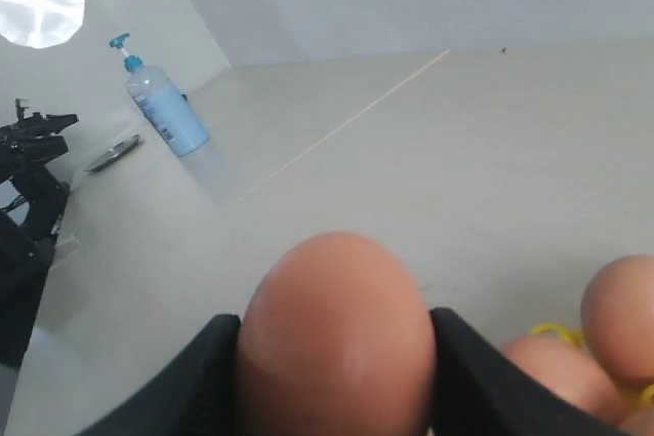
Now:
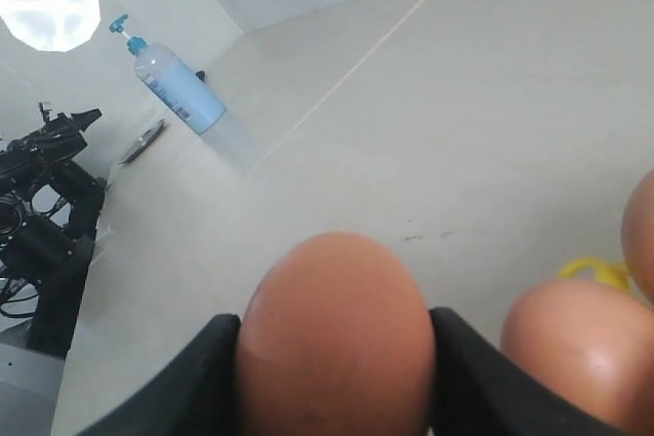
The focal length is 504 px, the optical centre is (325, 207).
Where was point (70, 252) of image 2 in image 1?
[31, 254]
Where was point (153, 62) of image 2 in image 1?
[146, 82]
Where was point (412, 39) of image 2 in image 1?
[402, 108]
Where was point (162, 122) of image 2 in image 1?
[137, 137]
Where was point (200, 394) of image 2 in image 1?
on the gripper
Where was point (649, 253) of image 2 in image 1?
[603, 325]
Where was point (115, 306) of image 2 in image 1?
[79, 314]
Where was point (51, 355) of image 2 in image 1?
out of view
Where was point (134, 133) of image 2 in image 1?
[103, 143]
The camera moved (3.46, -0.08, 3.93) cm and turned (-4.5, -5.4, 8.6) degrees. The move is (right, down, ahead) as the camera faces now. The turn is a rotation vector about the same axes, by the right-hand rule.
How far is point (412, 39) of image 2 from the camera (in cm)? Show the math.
In image 1: (402, 108)
Lens distortion: small
Corrected for the turn = (402, 108) rotated by (4.5, 5.4, -8.6) degrees = (434, 50)
Parallax in x = 434 − 412 = 22 px
Pixels from centre = 434 − 325 = 109 px
Depth = (focal length × move right − pixels from centre × move ahead) ÷ parallax = (504 × 3.46 − 109 × 3.93) ÷ 22 = (1743.84 − 428.37) ÷ 22 = 1315.47 ÷ 22 = 59.8 cm
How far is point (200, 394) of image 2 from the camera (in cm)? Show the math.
In image 1: it moves with the camera, so can't triangulate
Estimated depth ≈ 8.5 cm
